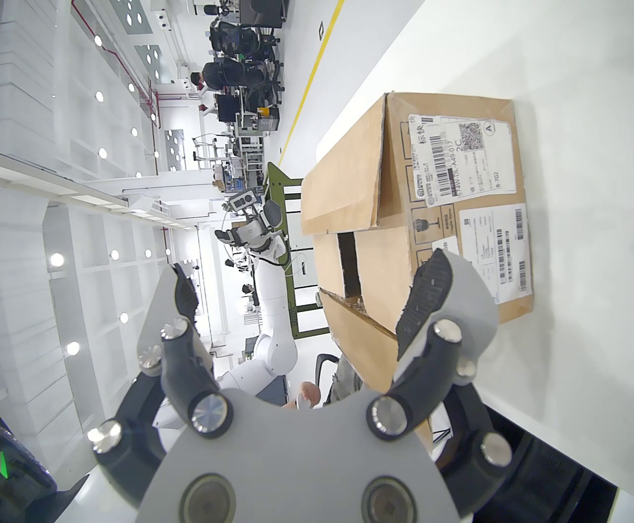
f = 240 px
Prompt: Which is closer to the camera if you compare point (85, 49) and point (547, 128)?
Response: Point (547, 128)

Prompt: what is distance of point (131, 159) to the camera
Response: Roughly 18.2 ft

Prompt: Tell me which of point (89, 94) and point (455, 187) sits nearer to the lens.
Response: Point (455, 187)

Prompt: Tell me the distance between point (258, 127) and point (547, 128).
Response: Roughly 16.1 ft

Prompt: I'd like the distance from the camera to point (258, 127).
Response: Roughly 14.5 ft

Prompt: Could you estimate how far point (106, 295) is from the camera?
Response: Roughly 15.8 ft

